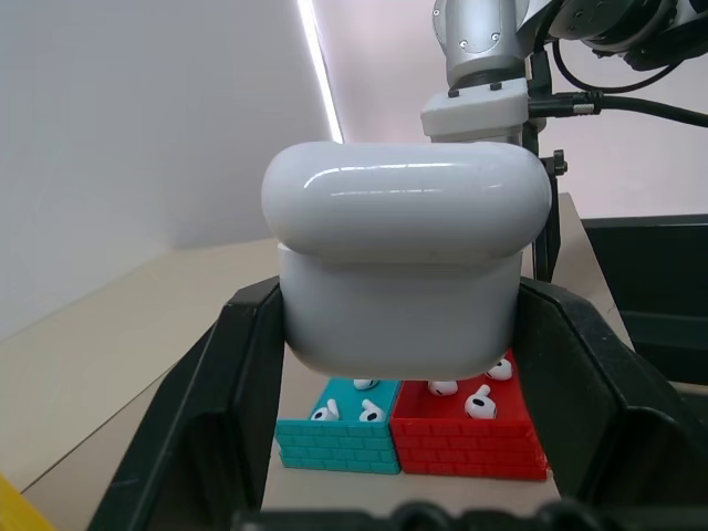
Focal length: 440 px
Where along the depth axis is the case at 405,266, counting from the camera, in mm?
Answer: 83 millimeters, roughly.
Depth of the spot at pixel 453,491 from the viewer, in mm?
Answer: I'd say 206 millimeters.
Quick one: depth of the spot at pixel 472,23, in mm?
Answer: Estimated at 246 millimeters.
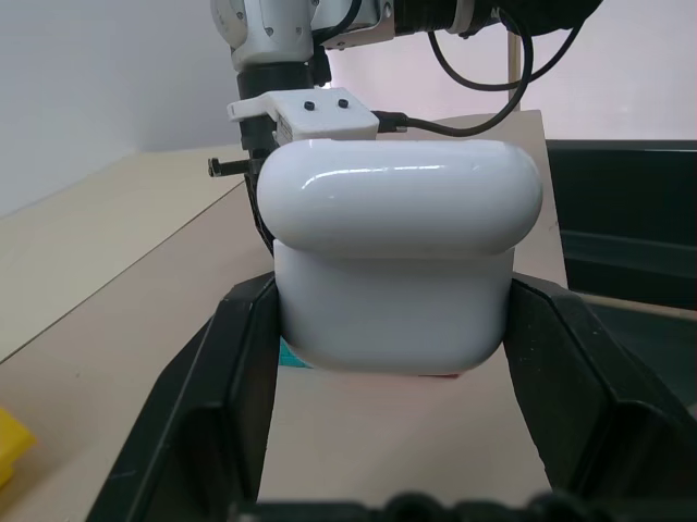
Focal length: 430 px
Where along the depth axis is the case at 396,255, counting from the camera, in mm?
Answer: 77 millimeters, roughly.
Depth of the spot at pixel 478,150 from the viewer, in mm?
Answer: I'd say 72 millimeters.
Quick one: depth of the spot at pixel 362,273, in mm?
Answer: Estimated at 84 millimeters.
